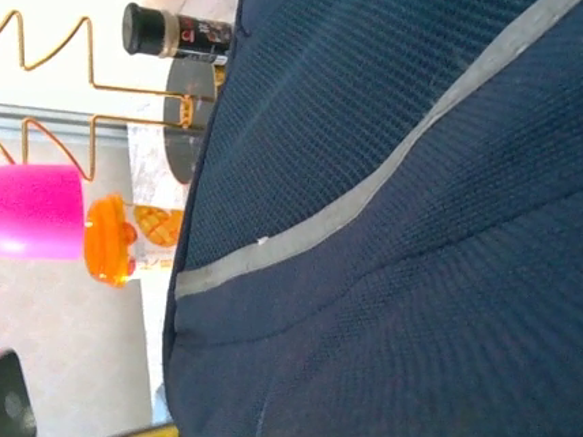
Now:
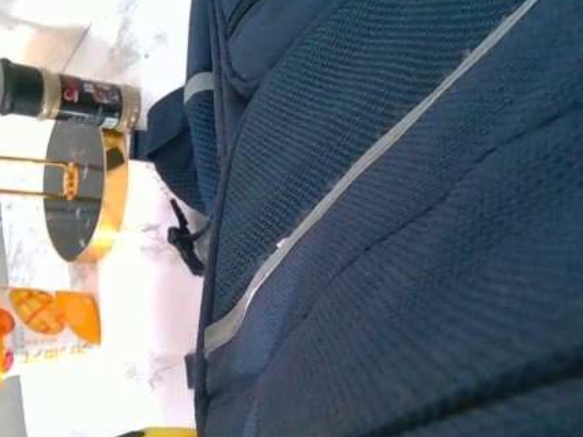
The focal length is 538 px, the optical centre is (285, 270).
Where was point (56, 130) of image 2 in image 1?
[174, 66]
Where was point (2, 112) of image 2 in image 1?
[130, 51]
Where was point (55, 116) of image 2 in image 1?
[174, 54]
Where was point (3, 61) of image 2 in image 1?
[132, 6]
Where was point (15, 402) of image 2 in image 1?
[136, 300]
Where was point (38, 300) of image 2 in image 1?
[156, 216]
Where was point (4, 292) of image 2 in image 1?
[129, 208]
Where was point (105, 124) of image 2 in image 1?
[217, 61]
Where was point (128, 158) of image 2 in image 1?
hidden
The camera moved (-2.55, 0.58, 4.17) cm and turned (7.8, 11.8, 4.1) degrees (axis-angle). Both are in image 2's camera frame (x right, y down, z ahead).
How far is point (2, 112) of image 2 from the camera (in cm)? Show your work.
Same point in image 1: (130, 51)
Lens distortion: small
Without the rotation = (130, 51) rotated by (-7.8, -11.8, -4.1) degrees = (-3, 134)
Parallax in y = 134 − 112 = 22 px
Pixels from centre = 134 − 270 = -136 px
Depth = (focal length × move down − pixels from centre × move ahead) / parallax = (538 × 0.58 − (-136) × 4.17) / 22 = (312.04 − (-567.12)) / 22 = 879.16 / 22 = 40.0 cm
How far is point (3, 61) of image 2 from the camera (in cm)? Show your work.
Same point in image 1: (132, 6)
Lens distortion: small
Without the rotation = (132, 6) rotated by (-7.8, -11.8, -4.1) degrees = (-2, 89)
Parallax in y = 89 − 61 = 28 px
Pixels from centre = 89 − 270 = -181 px
Depth = (focal length × move down − pixels from centre × move ahead) / parallax = (538 × 0.58 − (-181) × 4.17) / 28 = (312.04 − (-754.77)) / 28 = 1066.81 / 28 = 38.1 cm
